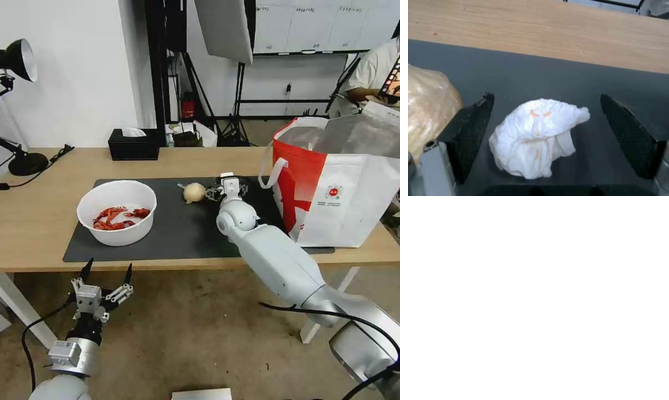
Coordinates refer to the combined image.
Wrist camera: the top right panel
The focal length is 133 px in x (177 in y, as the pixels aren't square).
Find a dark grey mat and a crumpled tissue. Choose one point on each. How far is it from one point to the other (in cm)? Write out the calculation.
Dark grey mat: pixel (522, 73), depth ~ 19.0 cm
Crumpled tissue: pixel (538, 136), depth ~ 10.3 cm
Gap in the image plane ~ 5.3 cm
Depth gap = 19.0 - 10.3 = 8.7 cm
Straight-line distance = sqrt(gap in the image plane**2 + depth gap**2) = sqrt(5.3**2 + 8.7**2) = 10.2 cm
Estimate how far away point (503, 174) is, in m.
0.113
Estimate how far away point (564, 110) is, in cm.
11.1
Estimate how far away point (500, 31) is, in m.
0.252
